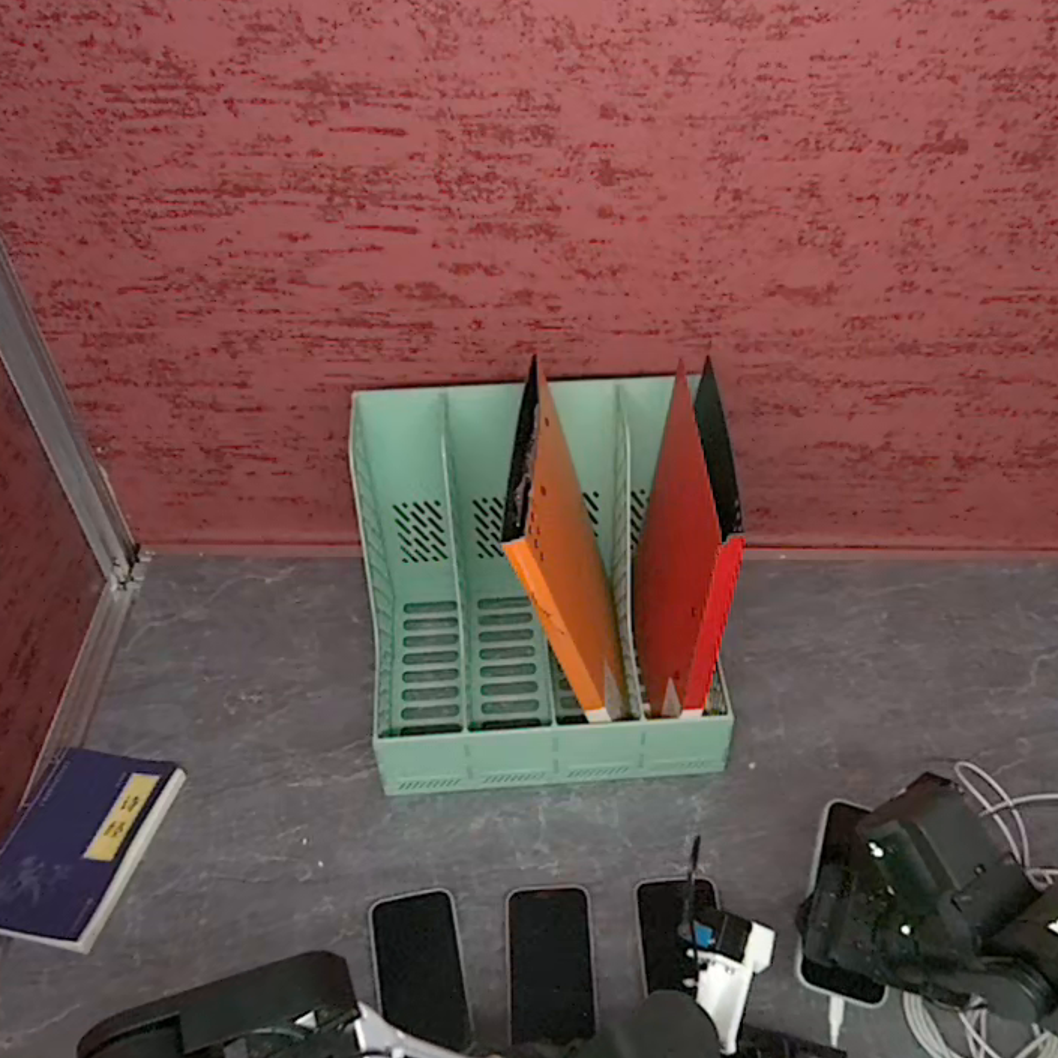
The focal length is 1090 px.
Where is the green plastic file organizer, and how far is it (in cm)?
(473, 689), 111.2 cm
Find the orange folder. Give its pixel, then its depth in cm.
(554, 553), 85.8 cm
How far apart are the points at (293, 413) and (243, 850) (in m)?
0.446
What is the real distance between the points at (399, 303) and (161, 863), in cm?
56.1
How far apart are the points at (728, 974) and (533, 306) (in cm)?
63.0
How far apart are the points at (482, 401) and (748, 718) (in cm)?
40.6
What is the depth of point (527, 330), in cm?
104.1
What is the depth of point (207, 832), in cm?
100.8
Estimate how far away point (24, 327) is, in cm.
102.1
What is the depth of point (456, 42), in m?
0.841
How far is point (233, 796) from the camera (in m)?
1.036
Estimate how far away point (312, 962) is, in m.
0.506
